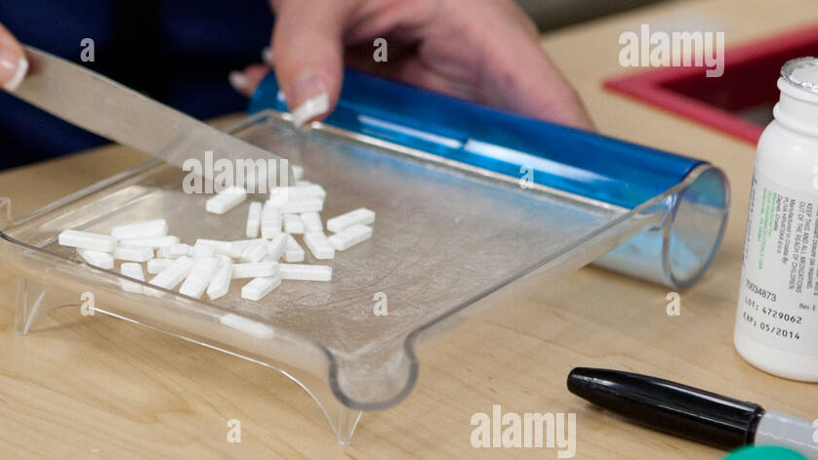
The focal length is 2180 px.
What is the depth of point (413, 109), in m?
0.67
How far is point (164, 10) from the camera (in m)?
0.77
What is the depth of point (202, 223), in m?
0.61
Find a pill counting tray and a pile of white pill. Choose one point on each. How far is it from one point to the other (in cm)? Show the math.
Pill counting tray: pixel (416, 250), depth ≈ 59.1 cm
Pile of white pill: pixel (229, 256), depth ≈ 58.3 cm
Difference across the image ≈ 5.1 cm
Depth difference = 59.1 - 58.3 = 0.8 cm
Distance = √(difference across the image² + depth difference²) = √(5.1² + 0.8²) = 5.2 cm
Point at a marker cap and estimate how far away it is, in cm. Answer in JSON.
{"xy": [670, 405], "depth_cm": 54.0}
